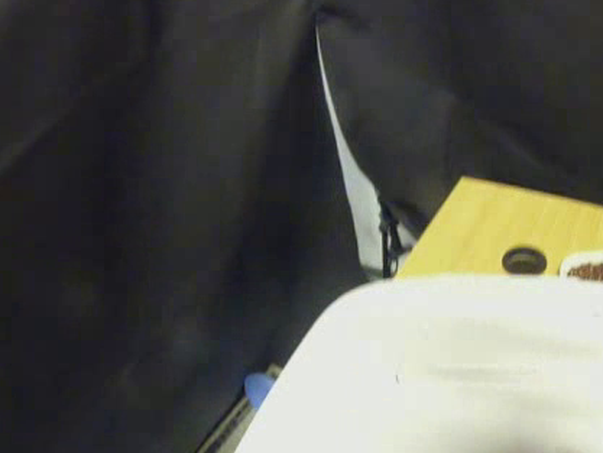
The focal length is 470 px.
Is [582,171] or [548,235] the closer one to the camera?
[548,235]

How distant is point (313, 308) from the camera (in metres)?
1.180

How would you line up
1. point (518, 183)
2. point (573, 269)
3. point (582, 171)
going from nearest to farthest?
point (573, 269) < point (582, 171) < point (518, 183)

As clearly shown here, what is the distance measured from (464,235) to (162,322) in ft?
1.754

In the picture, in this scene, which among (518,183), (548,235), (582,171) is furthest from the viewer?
(518,183)

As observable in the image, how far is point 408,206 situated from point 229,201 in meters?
0.418

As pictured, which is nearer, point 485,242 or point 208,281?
point 485,242

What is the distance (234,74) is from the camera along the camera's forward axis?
2.386 feet

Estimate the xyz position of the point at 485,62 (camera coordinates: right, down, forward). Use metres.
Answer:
(0.259, -0.297, 0.638)

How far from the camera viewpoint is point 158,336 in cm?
77.7

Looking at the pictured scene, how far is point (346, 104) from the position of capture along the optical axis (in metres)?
0.916

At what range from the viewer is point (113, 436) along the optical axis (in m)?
0.718

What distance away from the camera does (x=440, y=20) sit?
0.642 meters

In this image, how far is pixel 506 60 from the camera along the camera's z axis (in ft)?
1.985

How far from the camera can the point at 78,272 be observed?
601 millimetres

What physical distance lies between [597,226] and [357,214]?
2.409ft

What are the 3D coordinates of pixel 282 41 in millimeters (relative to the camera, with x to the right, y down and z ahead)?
(-60, -369, 772)

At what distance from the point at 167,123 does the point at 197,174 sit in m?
0.120

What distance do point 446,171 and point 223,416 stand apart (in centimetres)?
78.7

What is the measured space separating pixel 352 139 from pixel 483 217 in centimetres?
44.5

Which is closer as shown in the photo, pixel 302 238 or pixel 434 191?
pixel 434 191

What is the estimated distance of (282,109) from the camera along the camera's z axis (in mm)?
850

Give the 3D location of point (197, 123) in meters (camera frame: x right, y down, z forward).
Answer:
(-0.174, -0.182, 0.709)
